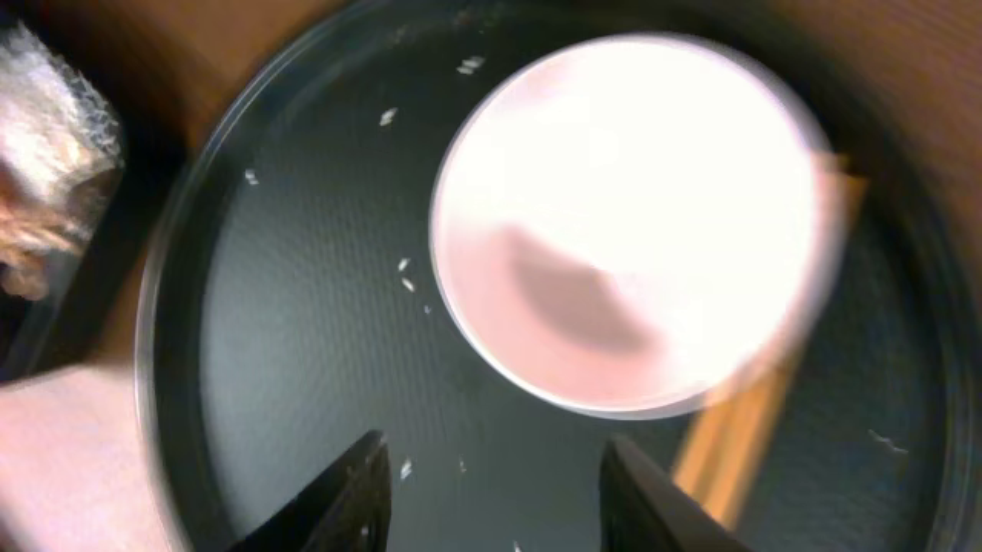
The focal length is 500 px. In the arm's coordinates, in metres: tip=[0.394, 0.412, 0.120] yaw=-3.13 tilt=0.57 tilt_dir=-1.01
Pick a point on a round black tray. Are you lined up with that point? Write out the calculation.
Round black tray: at (298, 354)
Where the gripper would land: (570, 380)
Error right in the image ~ -0.142 m
Error up in the image ~ 0.002 m
Image right, in the arm's axes = (cos(yaw), sin(yaw)) = (cos(-3.13), sin(-3.13)) = (-1.000, -0.012)
Image up, in the arm's axes = (-sin(yaw), cos(yaw)) = (0.012, -1.000)
Move = error right * image right + error up * image up = -0.142 * (-1.000, -0.012) + 0.002 * (0.012, -1.000) = (0.142, 0.000) m
Target = tip + move = (0.394, 0.412) + (0.142, 0.000) = (0.536, 0.412) m
Length of the move = sqrt(0.142**2 + 0.000**2) = 0.142 m
Lined up (within 0.02 m)? 0.142 >= 0.02, so no
